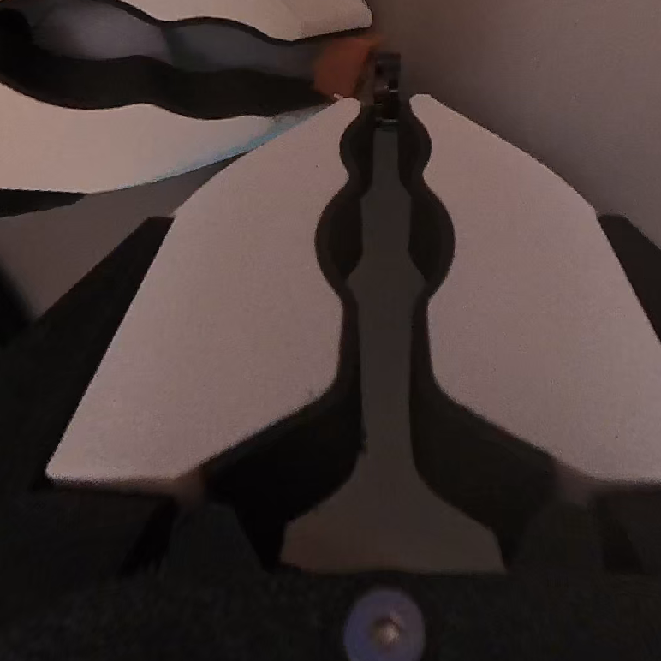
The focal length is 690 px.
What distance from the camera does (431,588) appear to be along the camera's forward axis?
2.30 inches

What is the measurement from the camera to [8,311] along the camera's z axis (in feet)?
0.882

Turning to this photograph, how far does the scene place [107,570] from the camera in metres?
0.065

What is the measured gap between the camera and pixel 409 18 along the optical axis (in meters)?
0.131

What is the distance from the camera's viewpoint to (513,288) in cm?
8.4

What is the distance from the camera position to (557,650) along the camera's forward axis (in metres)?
0.055

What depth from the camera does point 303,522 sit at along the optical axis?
24.4 centimetres

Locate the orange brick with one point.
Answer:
(345, 62)
